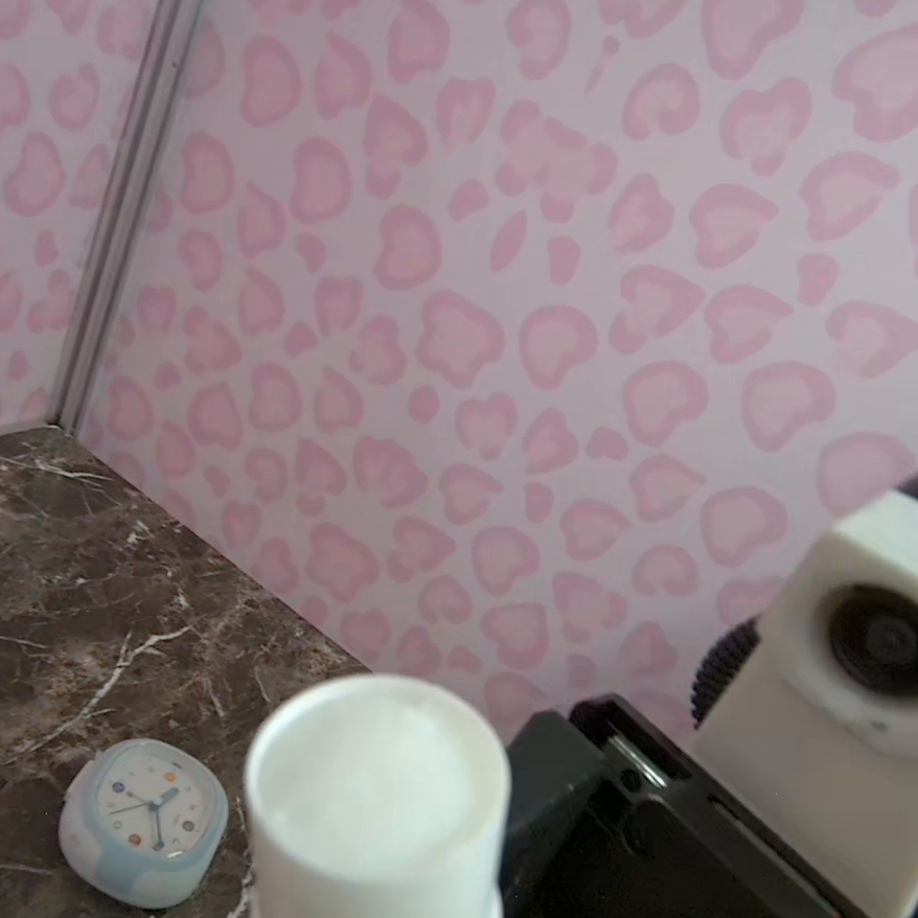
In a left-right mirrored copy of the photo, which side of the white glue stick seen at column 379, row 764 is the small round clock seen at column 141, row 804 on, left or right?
Right
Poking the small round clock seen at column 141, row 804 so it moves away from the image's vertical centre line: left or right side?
Right
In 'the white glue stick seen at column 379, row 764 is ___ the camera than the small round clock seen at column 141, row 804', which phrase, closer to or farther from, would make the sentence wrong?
Farther from
